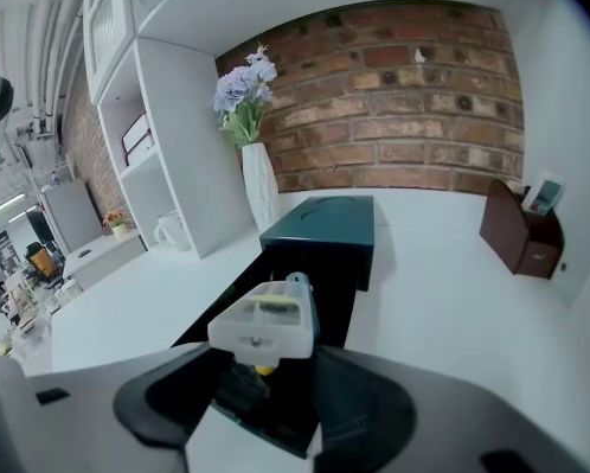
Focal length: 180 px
<question>How far does the camera sit from the box at (327,224)? Round it. Say it as you would aloud.</question>
<answer>twenty-six centimetres</answer>
<question>Tell me the distance from the camera to the spot at (187,184). Round it. Say it as you would aloud.</question>
<answer>thirty-three centimetres</answer>
<question>How far is the box at (327,224) away from the spot at (219,108)? Round it. Say it as you would aloud.</question>
<answer>thirty centimetres</answer>
<question>Does the spot at (219,108) appear closer to the camera than the spot at (425,204) in this picture? (yes/no)</question>
<answer>yes</answer>
